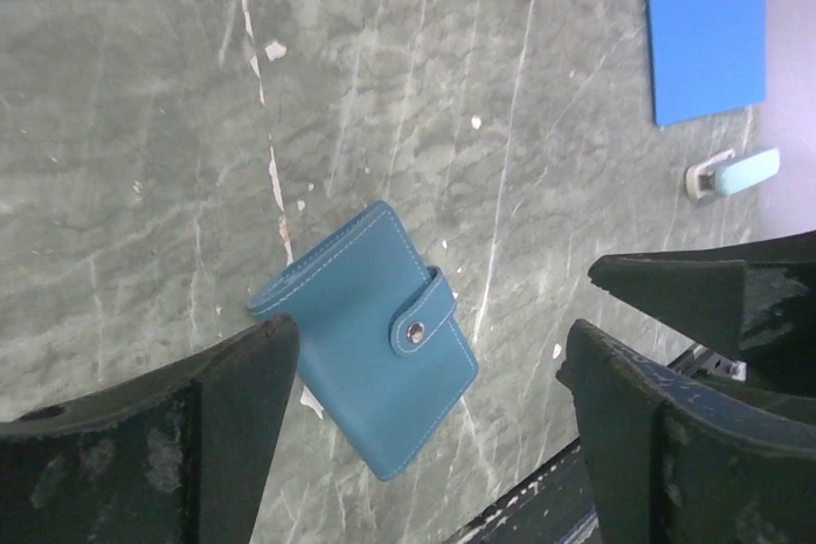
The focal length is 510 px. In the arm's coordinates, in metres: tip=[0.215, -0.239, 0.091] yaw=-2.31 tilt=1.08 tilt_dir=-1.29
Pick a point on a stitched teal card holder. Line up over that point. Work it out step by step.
Stitched teal card holder: pixel (388, 369)
Spot straight below the gripper: (318, 306)
Error right in the image: about 0.035 m
Error up in the image: about -0.031 m
Image right, in the arm's axes = (cos(yaw), sin(yaw)) = (cos(-2.31), sin(-2.31)) = (-0.674, -0.739)
Image up, in the arm's axes = (-sin(yaw), cos(yaw)) = (0.739, -0.674)
Move = error right * image right + error up * image up = 0.035 * (-0.674, -0.739) + (-0.031) * (0.739, -0.674) = (-0.046, -0.005) m
Goal = tip + move = (0.215, -0.239) + (-0.046, -0.005) = (0.169, -0.244) m
Distance to move = sqrt((-0.046)^2 + (-0.005)^2) = 0.046 m
Lined up to begin with (within 0.02 m)? 0.046 >= 0.02, so no
